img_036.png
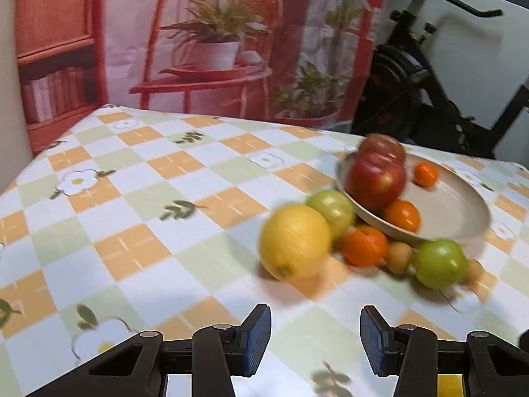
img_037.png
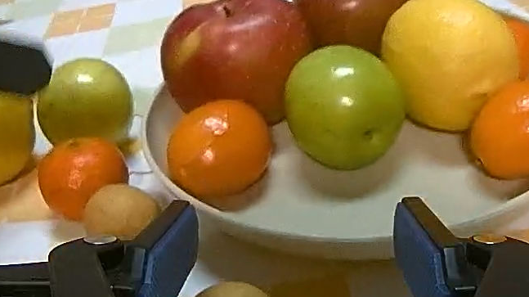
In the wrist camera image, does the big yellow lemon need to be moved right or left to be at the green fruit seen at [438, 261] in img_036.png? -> right
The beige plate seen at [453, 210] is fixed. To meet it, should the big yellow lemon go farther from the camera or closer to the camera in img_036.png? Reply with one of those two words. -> farther
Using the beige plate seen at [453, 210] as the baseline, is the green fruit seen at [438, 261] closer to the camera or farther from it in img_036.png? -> closer
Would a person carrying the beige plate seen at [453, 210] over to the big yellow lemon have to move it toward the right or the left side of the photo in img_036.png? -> left
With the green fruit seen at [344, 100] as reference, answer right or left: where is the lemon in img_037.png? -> right
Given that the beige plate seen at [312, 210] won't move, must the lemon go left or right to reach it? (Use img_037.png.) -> left
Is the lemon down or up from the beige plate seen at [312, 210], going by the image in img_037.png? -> up
